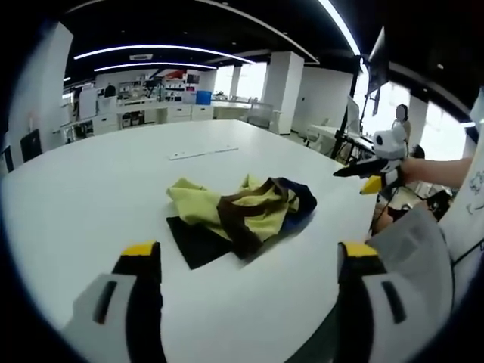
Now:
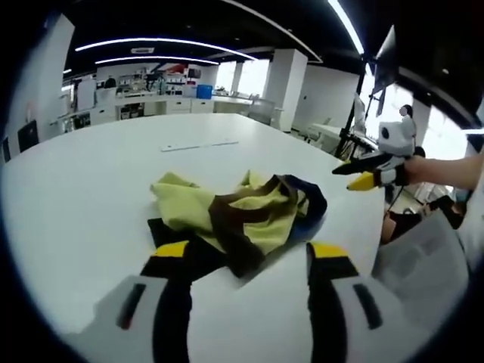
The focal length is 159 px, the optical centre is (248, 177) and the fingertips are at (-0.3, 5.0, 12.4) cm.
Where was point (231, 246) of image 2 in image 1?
[235, 235]
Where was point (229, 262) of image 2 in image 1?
[234, 248]
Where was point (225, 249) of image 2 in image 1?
[231, 238]
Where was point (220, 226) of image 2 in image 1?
[226, 220]
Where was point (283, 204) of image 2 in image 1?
[276, 202]
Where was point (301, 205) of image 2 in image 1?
[292, 202]
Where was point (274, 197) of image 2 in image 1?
[269, 196]
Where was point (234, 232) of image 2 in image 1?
[237, 224]
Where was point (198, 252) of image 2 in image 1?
[208, 241]
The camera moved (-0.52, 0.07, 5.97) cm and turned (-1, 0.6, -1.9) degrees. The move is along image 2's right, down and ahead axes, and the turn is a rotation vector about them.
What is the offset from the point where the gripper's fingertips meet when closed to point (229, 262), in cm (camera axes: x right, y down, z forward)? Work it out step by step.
In image 1: (234, 248)
Lens distortion: too large to triangulate
Depth by eye ≈ 18.4 cm
Right of the camera ≈ -2.4 cm
Down from the camera ≈ 11.0 cm
From the fingertips = (right, down, depth) - fingertips = (-2.4, 11.0, 18.4) - (-0.3, 5.0, 12.4) = (-2.1, 6.0, 6.0) cm
Is that point where the fingertips would close? no
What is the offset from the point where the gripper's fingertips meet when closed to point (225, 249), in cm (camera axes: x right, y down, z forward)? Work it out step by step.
In image 1: (231, 238)
Lens distortion: too large to triangulate
Depth by eye ≈ 18.5 cm
Right of the camera ≈ -2.8 cm
Down from the camera ≈ 9.2 cm
From the fingertips = (right, down, depth) - fingertips = (-2.8, 9.2, 18.5) - (-0.3, 5.0, 12.4) = (-2.5, 4.2, 6.1) cm
Is that point where the fingertips would close? no
